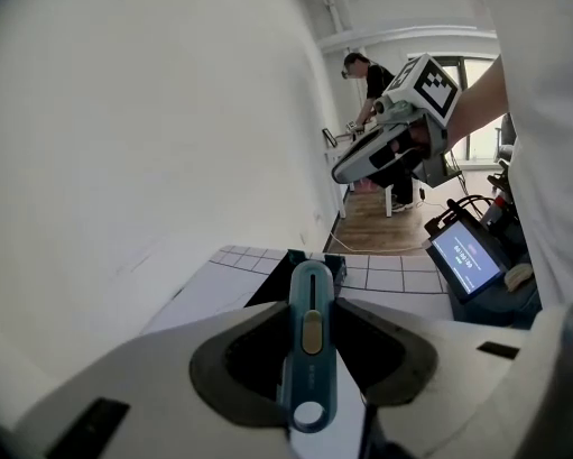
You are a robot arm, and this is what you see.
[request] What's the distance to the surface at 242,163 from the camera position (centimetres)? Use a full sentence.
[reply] The surface at 242,163 appears at a camera distance of 62.1 centimeters.
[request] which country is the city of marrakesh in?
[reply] marrakesh is in morocco.
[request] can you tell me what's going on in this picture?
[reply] a gripper with dark fingers is holding up a teal cutter in a white-walled room, with another hand-held device and a person in dark clothes further back.
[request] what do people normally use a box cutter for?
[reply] it's used for slicing open boxes and cutting things like tape, paper or cardboard.
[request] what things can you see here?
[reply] box cutter, gripper fingers, black box, grid-lined surface, marker cube, lit screen, person, wooden floor
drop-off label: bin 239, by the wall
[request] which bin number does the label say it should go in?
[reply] bin 239
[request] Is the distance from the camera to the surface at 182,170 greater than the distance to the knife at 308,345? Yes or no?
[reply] Yes
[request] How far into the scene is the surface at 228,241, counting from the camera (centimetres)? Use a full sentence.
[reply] Along the camera's viewing axis, the surface at 228,241 is 57.3 centimeters out.
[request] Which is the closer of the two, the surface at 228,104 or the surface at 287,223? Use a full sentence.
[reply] Looking at the surface at 228,104 and the surface at 287,223, what sits nearer the lens is the surface at 228,104.
